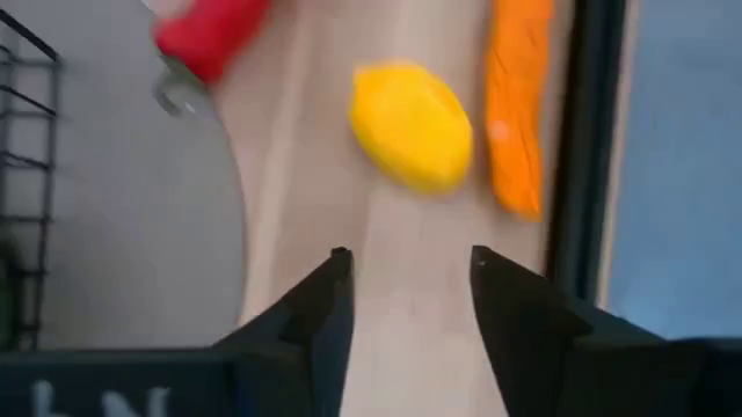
Input: am I lined up on the lemon to within 2 centimetres
Output: no
Input: I need the approach-axis distance from the fingertips to the lemon. Tell me briefly.
Output: Close to 7.2 centimetres.
Input: The carrot: does the gripper go up or down in its camera picture to point straight at it? Answer in a sentence.
Output: Shift up.
Input: After a 20 centimetres push forward along its pointing axis, is the end effector still shy of the carrot?
Output: no
Input: By how much, and which way, is the carrot off to the side of the gripper? Tell me briefly.
Output: Roughly 6.1 centimetres right for the carrot.
